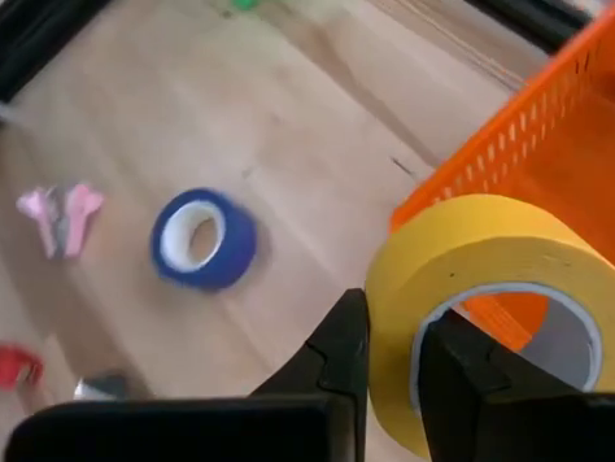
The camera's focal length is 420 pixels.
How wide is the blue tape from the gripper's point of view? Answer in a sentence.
A grasp on the blue tape requires a jaw opening of about 65mm.

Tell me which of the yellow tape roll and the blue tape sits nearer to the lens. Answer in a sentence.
Looking at the yellow tape roll and the blue tape, the camera sits closer to the yellow tape roll.

